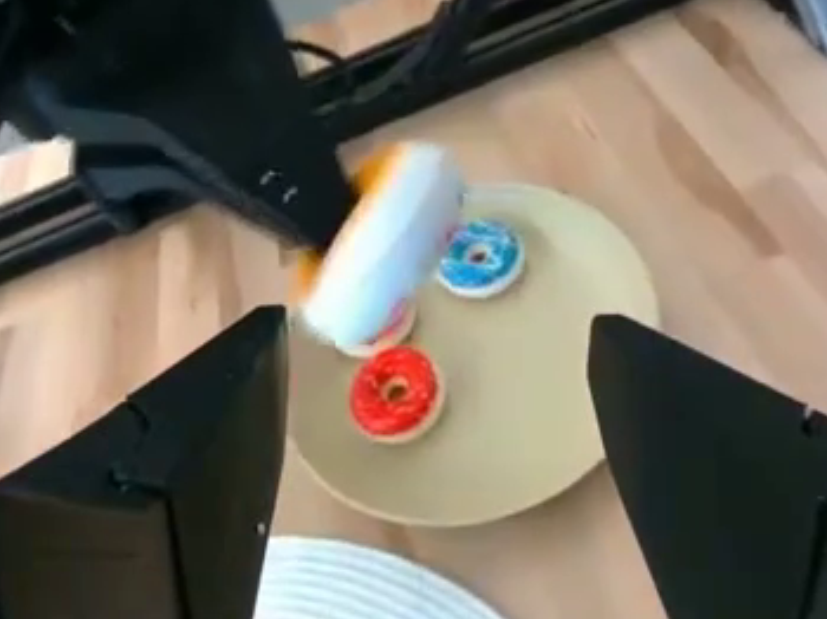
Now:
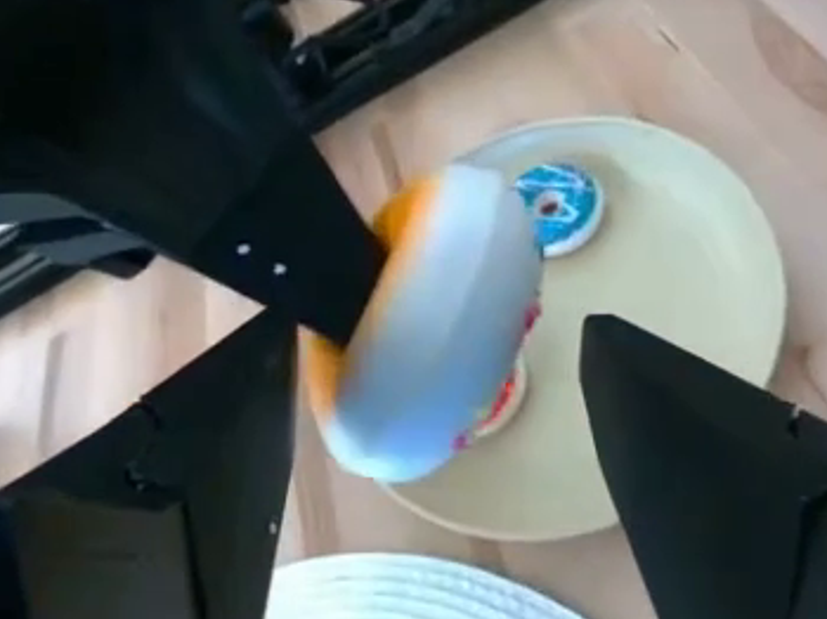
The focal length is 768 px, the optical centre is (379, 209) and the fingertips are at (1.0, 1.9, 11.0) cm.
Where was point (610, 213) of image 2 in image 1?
[528, 267]
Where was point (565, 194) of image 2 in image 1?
[493, 247]
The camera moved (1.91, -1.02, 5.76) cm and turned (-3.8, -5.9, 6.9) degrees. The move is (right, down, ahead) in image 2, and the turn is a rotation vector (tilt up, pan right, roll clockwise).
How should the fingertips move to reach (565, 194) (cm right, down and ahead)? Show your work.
In image 1: (493, 247)
Lens distortion: small
With the camera's turn undone = (493, 247) rotated by (3.8, 5.9, -6.9) degrees = (576, 177)
Shift in y = 177 − 194 = -17 px
Pixels from centre = 177 − 209 = -32 px
Depth = (focal length × move down − pixels from centre × move ahead) ÷ shift = (768 × (-1.02) − (-32) × 5.76) ÷ (-17) = (-783.36 − (-184.32)) ÷ (-17) = -599.04 ÷ (-17) = 35.2 cm
Right of the camera = (x − centre x) × depth ÷ focal length = (565 − 379) × 35.2 ÷ 768 = 8.5 cm
Down from the camera = (y − centre y) × depth ÷ focal length = (194 − 209) × 35.2 ÷ 768 = -0.7 cm
From the fingertips = (right, down, depth) − fingertips = (8.5, -0.7, 35.2) − (1.0, 1.9, 11.0) = (7.5, -2.6, 24.2) cm
Is that point where the fingertips would close? no
